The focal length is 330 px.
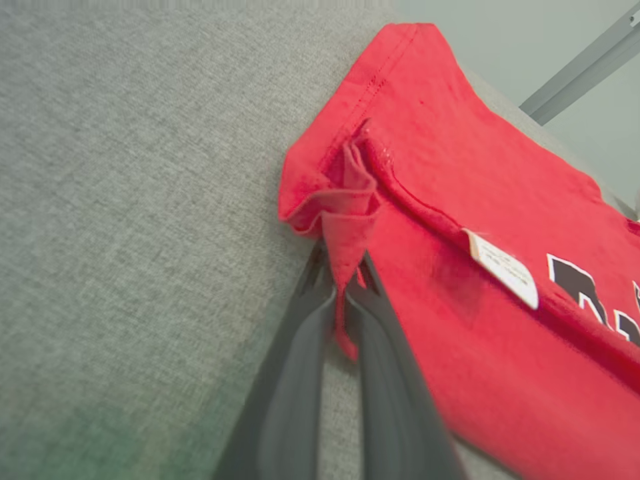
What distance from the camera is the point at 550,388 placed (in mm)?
130

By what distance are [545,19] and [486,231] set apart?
0.55 m

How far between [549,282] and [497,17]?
0.54 metres

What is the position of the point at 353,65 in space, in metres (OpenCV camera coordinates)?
(0.018, -0.093, 0.169)

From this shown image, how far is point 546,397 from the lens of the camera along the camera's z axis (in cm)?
12.5

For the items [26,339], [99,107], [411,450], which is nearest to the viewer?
[411,450]

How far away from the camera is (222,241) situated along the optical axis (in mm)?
104

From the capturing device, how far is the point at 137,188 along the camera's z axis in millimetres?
100

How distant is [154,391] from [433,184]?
0.14 meters

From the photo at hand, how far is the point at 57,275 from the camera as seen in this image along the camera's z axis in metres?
0.08

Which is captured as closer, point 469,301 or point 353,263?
point 353,263

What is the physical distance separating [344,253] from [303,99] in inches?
3.58

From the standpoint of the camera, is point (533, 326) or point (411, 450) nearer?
point (411, 450)

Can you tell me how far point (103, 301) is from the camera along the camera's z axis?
8.6 cm

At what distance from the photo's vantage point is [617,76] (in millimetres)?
508

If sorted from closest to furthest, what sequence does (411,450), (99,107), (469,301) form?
(411,450), (99,107), (469,301)

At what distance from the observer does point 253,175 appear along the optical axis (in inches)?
4.68

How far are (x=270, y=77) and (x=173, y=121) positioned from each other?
5.3 centimetres

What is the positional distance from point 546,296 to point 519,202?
2.65 inches

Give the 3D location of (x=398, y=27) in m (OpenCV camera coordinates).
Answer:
(0.050, -0.135, 0.198)

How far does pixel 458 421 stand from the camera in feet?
0.35

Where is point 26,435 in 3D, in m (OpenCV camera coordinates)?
(-0.065, 0.044, 0.071)

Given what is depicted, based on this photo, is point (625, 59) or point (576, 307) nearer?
point (576, 307)
